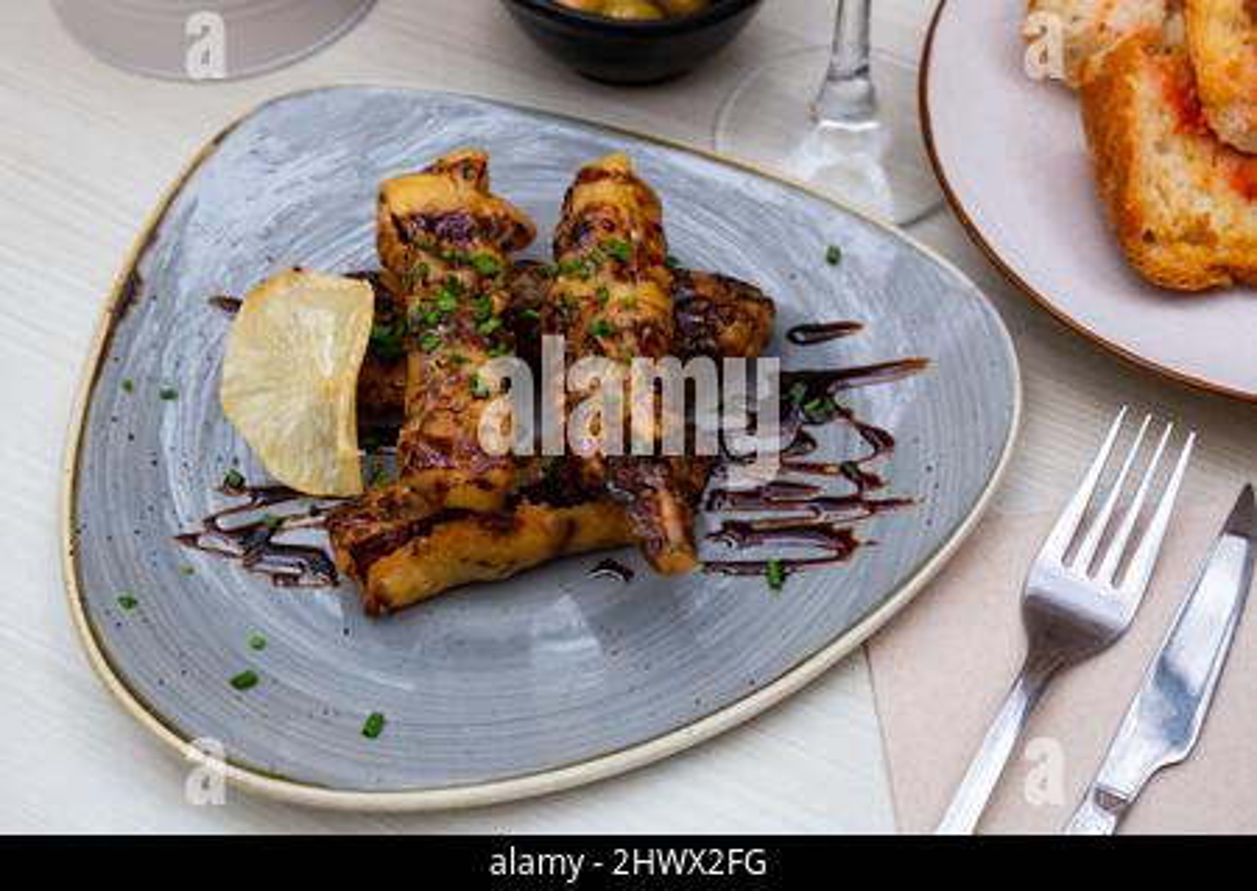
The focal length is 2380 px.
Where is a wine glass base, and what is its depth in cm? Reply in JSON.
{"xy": [833, 149], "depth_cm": 77.3}
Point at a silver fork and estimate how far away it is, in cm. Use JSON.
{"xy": [1074, 604], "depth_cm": 63.8}
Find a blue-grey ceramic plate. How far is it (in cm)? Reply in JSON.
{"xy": [543, 627], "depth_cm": 63.5}
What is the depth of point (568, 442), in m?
0.618
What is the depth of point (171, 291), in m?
0.705
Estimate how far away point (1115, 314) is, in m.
0.675
